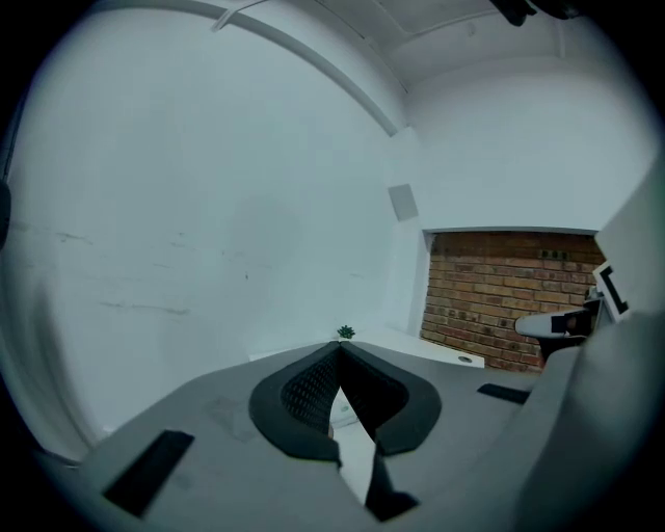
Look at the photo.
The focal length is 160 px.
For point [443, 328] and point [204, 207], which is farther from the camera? Point [443, 328] is the farther one.
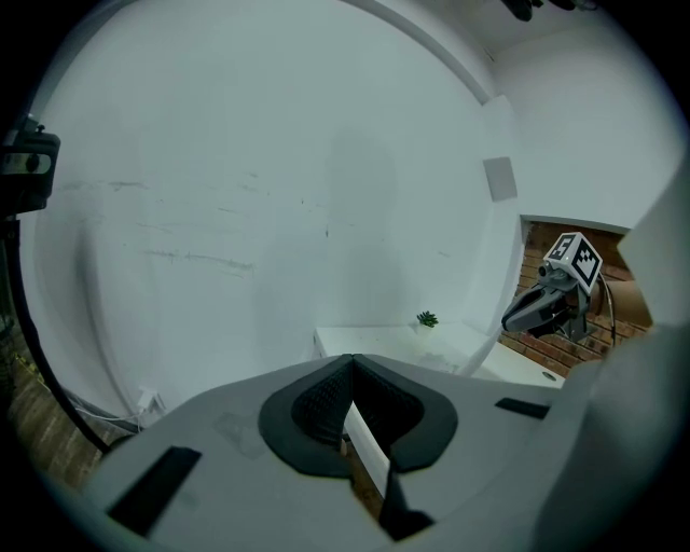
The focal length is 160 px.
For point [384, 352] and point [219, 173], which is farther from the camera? Point [384, 352] is the farther one.
